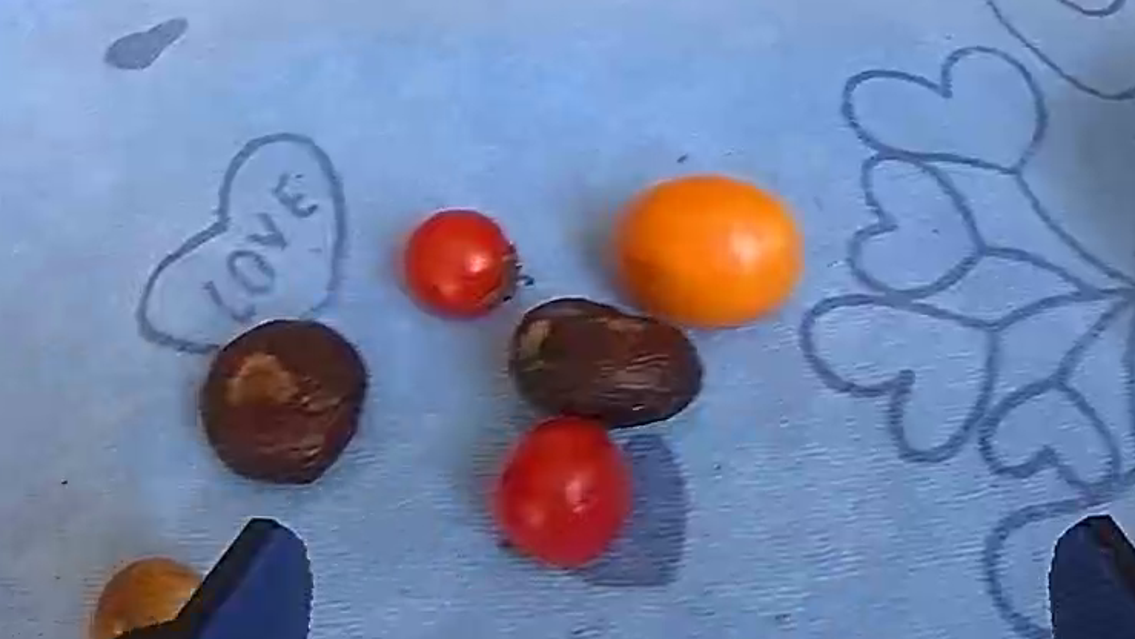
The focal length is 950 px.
Looking through the back of a transparency of this image, is the wrinkled dark brown fruit at pixel column 284, row 395 on the left or right of the glossy red cherry tomato at pixel column 558, row 492?
Right.
Which is horizontally closer to the right edge of the image, the glossy red cherry tomato at pixel column 558, row 492 or the wrinkled dark brown fruit at pixel column 284, row 395?
The glossy red cherry tomato.
Turn the image upside down: which of the glossy red cherry tomato at pixel column 558, row 492 or the wrinkled dark brown fruit at pixel column 284, row 395 would now appear higher?
The glossy red cherry tomato.
